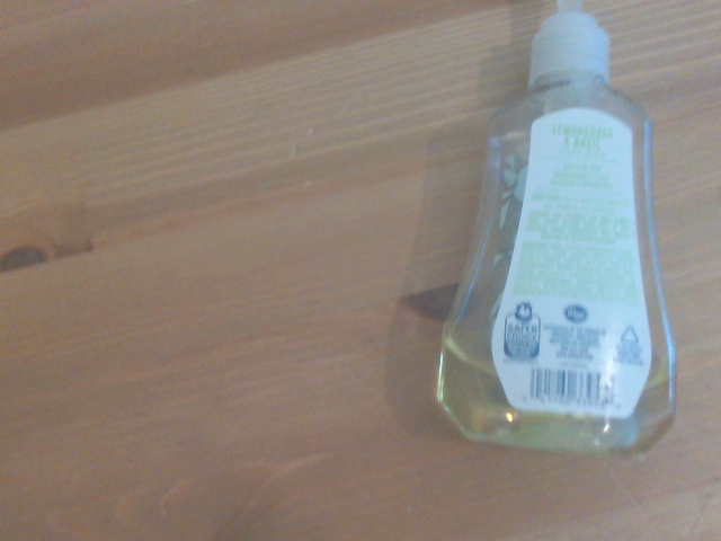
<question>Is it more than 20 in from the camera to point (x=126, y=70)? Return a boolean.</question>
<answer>false</answer>
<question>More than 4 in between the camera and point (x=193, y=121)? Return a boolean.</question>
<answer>true</answer>
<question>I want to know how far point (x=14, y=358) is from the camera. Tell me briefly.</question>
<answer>Maybe 8.8 in.</answer>
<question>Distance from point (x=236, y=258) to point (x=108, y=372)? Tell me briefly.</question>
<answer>Best guess: 2.1 in.</answer>
